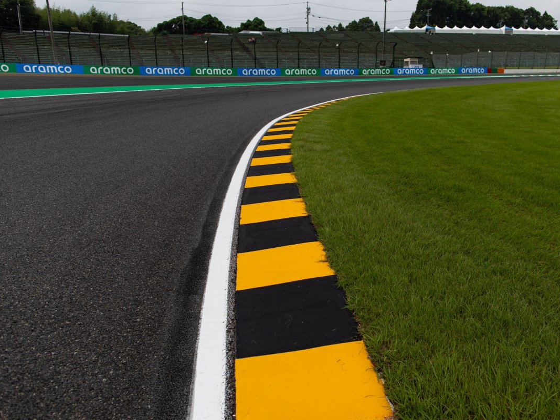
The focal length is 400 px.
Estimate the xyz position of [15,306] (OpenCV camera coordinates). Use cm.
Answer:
(-140, 51, 216)

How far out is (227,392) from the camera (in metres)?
1.65

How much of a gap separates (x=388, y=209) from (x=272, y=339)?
6.18ft

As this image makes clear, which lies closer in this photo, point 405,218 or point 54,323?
point 54,323

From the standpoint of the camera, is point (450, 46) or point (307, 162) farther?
point (450, 46)

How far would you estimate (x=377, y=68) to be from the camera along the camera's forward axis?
40834mm

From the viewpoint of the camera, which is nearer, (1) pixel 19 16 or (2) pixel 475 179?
(2) pixel 475 179

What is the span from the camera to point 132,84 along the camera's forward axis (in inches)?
737

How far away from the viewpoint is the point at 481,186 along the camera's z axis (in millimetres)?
4095

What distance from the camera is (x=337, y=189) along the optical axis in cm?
408

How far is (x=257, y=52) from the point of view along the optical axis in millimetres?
47741

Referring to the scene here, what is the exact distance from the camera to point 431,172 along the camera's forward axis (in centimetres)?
459

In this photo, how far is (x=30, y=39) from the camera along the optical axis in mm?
41544

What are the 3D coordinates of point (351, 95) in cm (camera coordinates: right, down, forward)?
(291, -461, 1600)

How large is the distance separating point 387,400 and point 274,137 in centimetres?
625

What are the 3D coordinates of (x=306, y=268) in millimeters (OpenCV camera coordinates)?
(177, 388, 2666)

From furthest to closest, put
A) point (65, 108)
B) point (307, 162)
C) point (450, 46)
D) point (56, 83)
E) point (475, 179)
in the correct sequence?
point (450, 46) → point (56, 83) → point (65, 108) → point (307, 162) → point (475, 179)

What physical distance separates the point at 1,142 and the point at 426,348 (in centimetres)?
649

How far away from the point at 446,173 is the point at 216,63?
42288 millimetres

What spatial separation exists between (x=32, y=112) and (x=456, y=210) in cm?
894

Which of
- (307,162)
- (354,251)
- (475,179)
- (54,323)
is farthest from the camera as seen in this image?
(307,162)

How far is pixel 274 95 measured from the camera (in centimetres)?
1560

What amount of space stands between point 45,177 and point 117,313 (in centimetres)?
298
